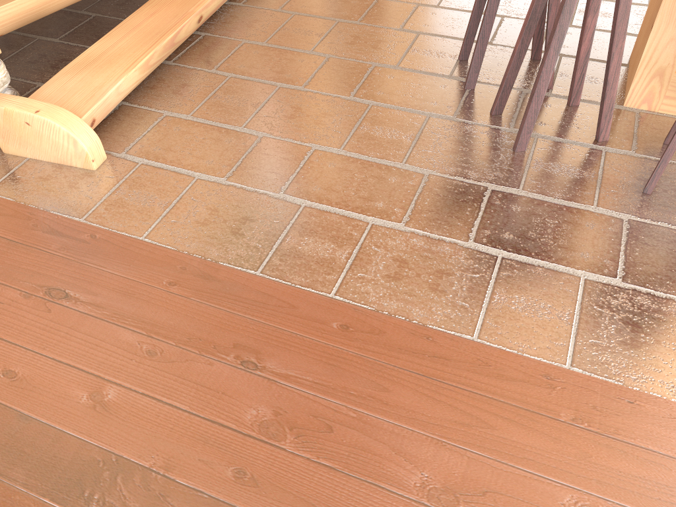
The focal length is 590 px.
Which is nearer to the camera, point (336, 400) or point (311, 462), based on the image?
point (311, 462)

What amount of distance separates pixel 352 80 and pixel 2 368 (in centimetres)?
213

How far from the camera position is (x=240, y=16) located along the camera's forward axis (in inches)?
146

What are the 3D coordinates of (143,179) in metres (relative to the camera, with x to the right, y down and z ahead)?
(-0.86, -0.33, 2.59)

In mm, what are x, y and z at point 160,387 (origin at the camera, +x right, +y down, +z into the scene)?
(-564, 424, 1856)

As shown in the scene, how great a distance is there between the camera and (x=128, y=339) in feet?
6.53

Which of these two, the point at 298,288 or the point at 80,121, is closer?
the point at 298,288

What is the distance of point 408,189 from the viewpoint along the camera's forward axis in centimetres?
250

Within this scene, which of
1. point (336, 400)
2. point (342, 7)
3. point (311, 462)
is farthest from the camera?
point (342, 7)

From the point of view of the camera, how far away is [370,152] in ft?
8.81

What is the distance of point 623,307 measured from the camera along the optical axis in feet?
6.65

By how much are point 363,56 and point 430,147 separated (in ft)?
3.01

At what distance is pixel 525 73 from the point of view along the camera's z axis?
313cm

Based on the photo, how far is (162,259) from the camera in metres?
2.24

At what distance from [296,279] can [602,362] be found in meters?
1.07

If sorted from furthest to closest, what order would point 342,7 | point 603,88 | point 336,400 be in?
1. point 342,7
2. point 603,88
3. point 336,400

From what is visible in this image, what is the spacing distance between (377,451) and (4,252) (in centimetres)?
165

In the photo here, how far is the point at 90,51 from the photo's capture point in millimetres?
3016

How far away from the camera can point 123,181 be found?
8.48 ft

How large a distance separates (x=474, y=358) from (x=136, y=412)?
1.08 metres

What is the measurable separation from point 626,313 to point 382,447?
98 cm

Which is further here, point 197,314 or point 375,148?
point 375,148

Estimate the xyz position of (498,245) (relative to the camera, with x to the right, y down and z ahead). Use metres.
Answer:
(0.62, -0.03, 2.25)
